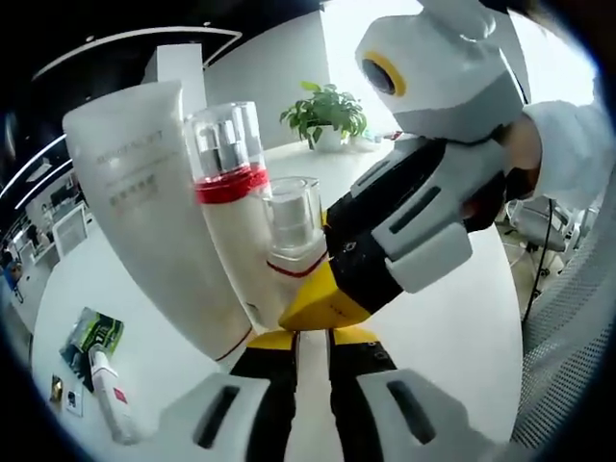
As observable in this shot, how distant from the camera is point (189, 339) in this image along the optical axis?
0.090m

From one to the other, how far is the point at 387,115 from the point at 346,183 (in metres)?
2.015

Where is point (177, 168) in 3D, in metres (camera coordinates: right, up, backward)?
(-0.058, 0.027, -0.071)

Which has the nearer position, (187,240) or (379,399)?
(379,399)

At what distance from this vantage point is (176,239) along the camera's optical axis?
0.075m

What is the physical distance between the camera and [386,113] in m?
1.893

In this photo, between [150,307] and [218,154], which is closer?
[218,154]

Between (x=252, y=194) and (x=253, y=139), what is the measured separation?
0.105 feet

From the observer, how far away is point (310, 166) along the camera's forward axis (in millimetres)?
649

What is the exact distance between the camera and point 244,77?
234.0cm

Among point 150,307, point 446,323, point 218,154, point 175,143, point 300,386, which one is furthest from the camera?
point 150,307

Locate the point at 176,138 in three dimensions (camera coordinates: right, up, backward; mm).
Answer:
(-59, 41, -68)

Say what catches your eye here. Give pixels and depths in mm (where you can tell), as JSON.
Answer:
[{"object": "green packet", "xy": [91, 335]}, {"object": "small bottle", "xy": [294, 231]}, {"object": "slim tube", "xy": [108, 390]}, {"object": "tall white tube", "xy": [144, 192], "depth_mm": 59}, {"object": "pump bottle", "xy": [231, 192], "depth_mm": 90}, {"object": "potted plant", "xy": [325, 114], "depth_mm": 763}]

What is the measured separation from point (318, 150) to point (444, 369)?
90.3 cm

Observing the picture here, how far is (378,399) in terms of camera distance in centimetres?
4.6

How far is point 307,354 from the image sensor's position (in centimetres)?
13.4

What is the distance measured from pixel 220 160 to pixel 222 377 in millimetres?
96

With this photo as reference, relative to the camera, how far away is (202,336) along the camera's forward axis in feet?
0.299
